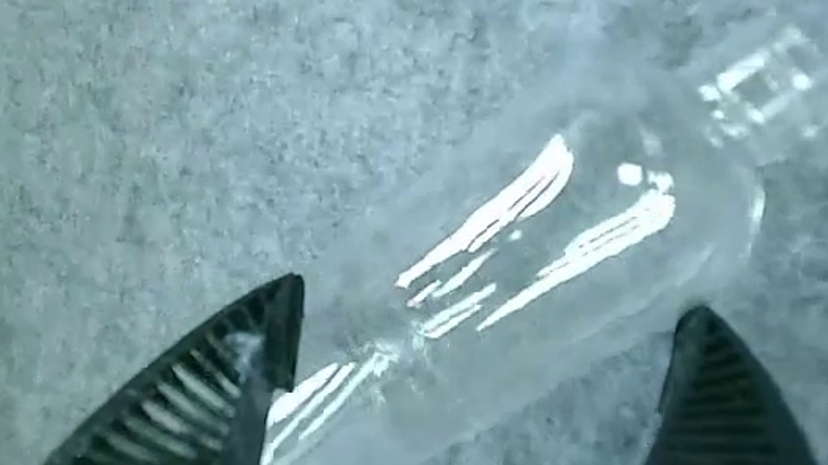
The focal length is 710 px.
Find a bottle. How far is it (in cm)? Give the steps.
Position in the image: (594, 209)
Edge pixels: (475, 137), (596, 359)
Size in pixels = sqrt((596 - 475)**2 + (359 - 137)**2) = 253 px
Physical size ~ 4.8 cm
Depth = focal length * physical size / size in pixels = 710 * 4.8 / 253 = 13.5 cm
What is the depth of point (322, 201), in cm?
16.1
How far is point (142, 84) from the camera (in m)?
0.185
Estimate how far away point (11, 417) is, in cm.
22.8
